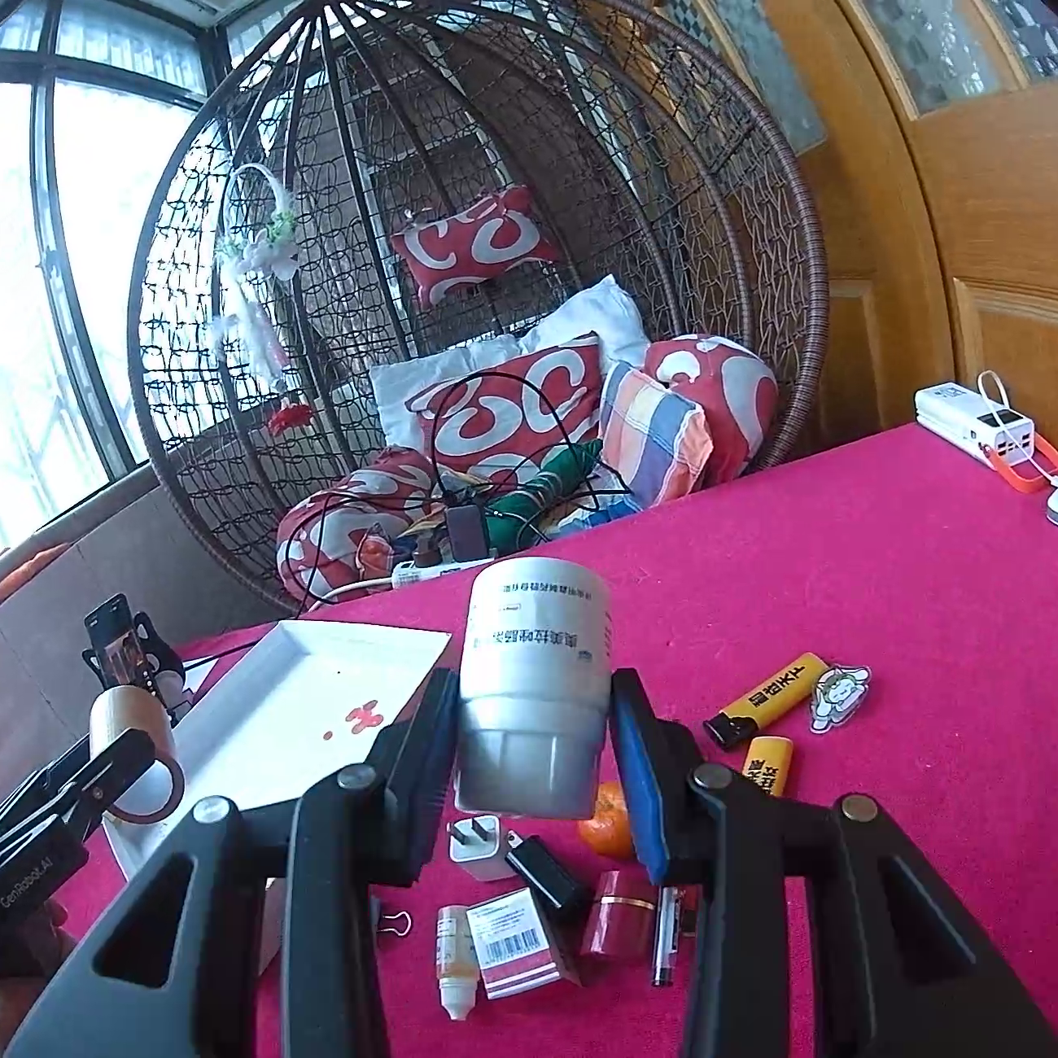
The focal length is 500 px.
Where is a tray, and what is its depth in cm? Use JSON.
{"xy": [295, 701], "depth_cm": 42.4}
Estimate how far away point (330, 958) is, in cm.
4.0
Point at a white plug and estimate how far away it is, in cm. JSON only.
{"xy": [478, 847], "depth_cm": 21.6}
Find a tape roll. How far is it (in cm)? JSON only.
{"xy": [128, 707], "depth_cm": 16.9}
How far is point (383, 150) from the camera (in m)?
0.752
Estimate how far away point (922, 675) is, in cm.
21.6
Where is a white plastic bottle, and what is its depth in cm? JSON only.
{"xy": [535, 692], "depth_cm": 10.1}
